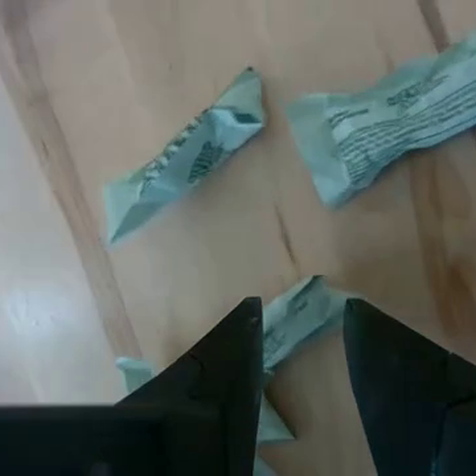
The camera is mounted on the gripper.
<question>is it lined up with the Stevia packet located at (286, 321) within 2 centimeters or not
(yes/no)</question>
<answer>Yes</answer>
